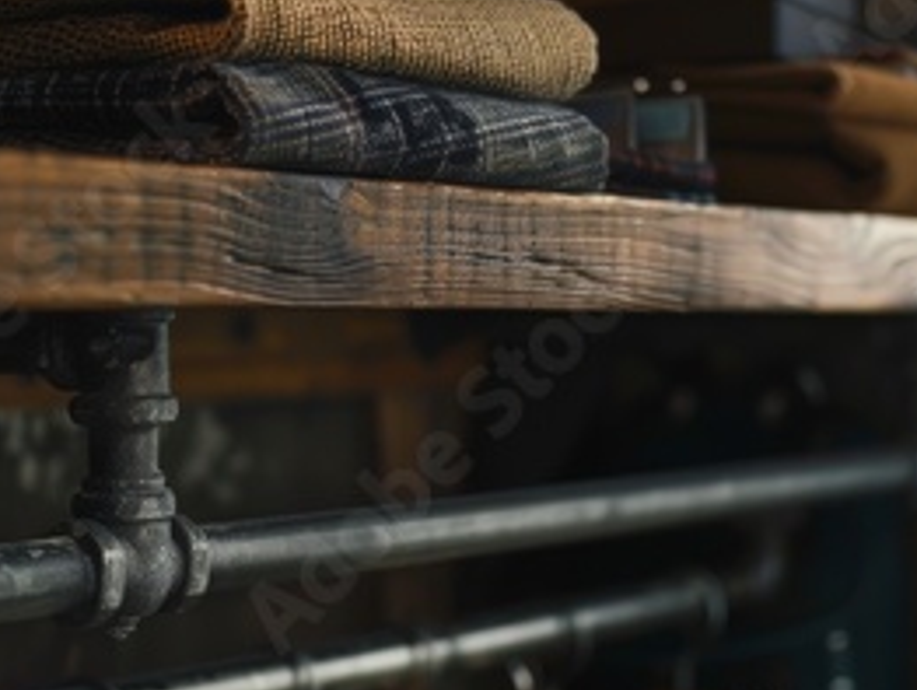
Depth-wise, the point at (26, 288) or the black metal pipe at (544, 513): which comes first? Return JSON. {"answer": "point at (26, 288)"}
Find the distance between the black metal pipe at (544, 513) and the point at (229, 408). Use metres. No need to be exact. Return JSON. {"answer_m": 0.4}
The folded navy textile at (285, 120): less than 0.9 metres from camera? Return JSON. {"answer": false}
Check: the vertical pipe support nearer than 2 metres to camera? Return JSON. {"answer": true}
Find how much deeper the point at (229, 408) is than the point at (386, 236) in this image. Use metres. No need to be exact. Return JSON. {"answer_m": 0.7}
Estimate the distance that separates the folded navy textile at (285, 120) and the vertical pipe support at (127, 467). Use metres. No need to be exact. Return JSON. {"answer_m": 0.2}
